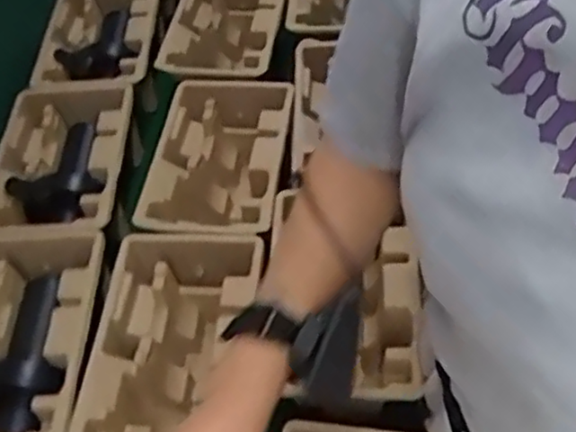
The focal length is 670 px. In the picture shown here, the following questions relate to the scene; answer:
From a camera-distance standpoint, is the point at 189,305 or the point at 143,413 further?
the point at 189,305

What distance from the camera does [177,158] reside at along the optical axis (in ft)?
2.540

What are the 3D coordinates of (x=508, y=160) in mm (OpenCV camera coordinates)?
(88, -22, 263)

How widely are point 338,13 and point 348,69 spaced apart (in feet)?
1.938

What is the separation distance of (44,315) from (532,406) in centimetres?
51.4

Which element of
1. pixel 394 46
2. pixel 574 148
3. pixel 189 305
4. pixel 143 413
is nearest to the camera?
pixel 574 148

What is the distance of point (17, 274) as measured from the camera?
2.280ft

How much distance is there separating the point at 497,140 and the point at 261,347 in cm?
23.9

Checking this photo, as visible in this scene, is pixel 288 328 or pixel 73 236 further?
pixel 73 236

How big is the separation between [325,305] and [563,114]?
0.257 m

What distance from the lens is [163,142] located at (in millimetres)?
758

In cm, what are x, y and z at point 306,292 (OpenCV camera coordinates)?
(1.3, 5.3, 46.4)

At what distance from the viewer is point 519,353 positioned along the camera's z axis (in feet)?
0.932

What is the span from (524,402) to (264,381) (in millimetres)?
192

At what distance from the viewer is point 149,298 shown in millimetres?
687

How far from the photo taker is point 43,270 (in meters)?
0.716

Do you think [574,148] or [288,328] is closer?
[574,148]

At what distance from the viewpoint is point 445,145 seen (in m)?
0.296

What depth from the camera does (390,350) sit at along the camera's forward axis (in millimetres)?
589

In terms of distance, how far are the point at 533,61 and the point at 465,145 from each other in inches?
2.28

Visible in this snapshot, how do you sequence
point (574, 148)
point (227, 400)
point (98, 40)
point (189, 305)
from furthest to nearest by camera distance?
point (98, 40)
point (189, 305)
point (227, 400)
point (574, 148)

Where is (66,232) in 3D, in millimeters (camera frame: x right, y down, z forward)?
(-232, 17, 716)

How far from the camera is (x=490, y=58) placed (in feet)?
0.821
